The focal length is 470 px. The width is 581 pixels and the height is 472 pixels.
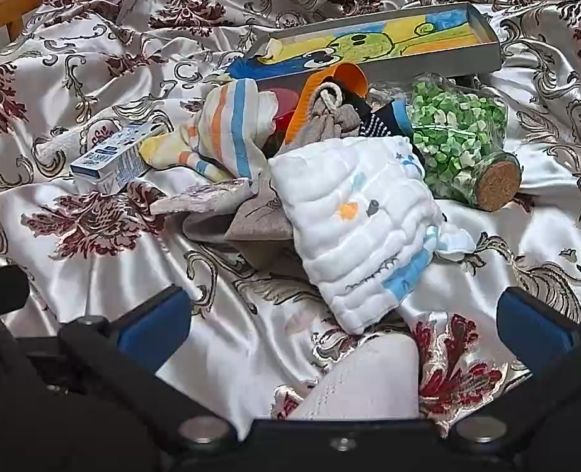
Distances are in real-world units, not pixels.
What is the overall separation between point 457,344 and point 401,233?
0.229ft

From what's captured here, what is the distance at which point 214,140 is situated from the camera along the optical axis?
36.9cm

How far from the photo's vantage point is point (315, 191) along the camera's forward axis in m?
0.254

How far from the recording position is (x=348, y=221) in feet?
0.833

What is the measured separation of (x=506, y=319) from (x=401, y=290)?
14.2 centimetres

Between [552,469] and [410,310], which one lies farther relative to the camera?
[410,310]

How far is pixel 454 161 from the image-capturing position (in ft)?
1.012

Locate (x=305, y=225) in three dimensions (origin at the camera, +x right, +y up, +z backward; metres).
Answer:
(0.008, 0.006, -0.254)

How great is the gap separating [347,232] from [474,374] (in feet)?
0.341

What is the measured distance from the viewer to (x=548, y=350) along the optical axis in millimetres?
96

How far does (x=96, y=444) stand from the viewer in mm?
54

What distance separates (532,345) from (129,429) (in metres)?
0.094

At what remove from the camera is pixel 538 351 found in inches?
3.97

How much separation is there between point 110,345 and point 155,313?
27mm

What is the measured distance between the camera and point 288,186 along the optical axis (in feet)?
0.845

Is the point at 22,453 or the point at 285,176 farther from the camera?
the point at 285,176

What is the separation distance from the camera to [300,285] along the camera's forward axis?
30.3 cm

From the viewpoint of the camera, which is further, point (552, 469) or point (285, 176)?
point (285, 176)

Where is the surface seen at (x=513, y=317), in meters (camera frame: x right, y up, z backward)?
(0.059, -0.023, -0.114)

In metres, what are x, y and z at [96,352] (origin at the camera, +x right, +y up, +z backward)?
(-0.037, -0.023, -0.082)
